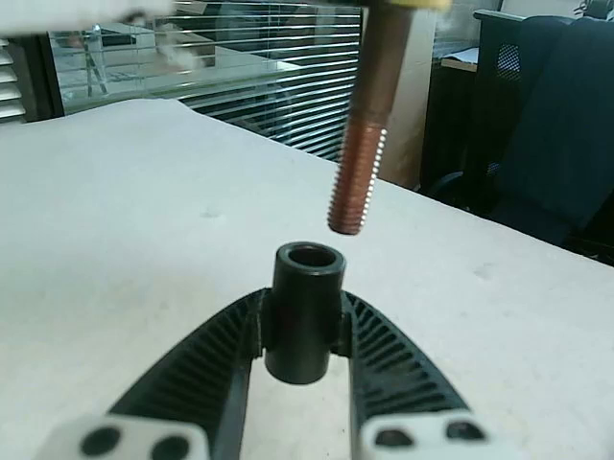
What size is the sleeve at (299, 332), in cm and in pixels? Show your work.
Real span ~ 4.3 cm
Edges: (296, 384), (306, 241)
Span in pixels = sqrt((306 - 296)**2 + (384 - 241)**2) = 143 px
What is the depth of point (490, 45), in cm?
52.3
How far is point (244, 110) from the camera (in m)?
0.932
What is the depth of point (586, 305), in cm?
34.8
